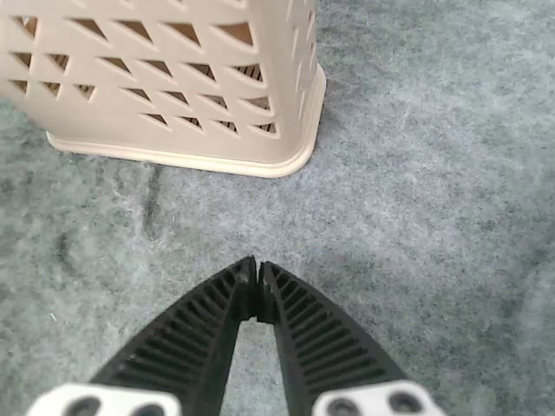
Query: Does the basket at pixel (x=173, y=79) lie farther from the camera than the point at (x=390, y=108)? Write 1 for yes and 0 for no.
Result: 0
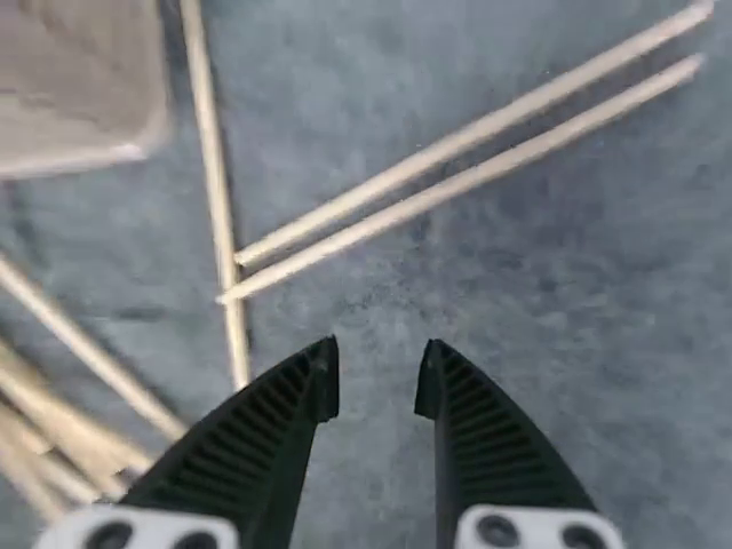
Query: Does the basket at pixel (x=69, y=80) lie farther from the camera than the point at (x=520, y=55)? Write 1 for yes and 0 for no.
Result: 0
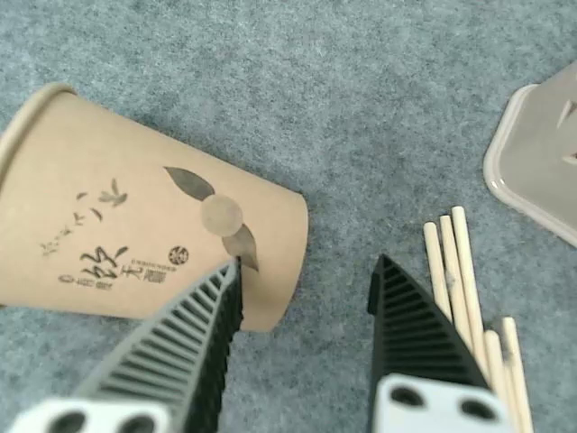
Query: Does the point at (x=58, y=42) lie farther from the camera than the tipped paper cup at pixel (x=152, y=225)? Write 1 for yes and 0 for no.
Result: 1
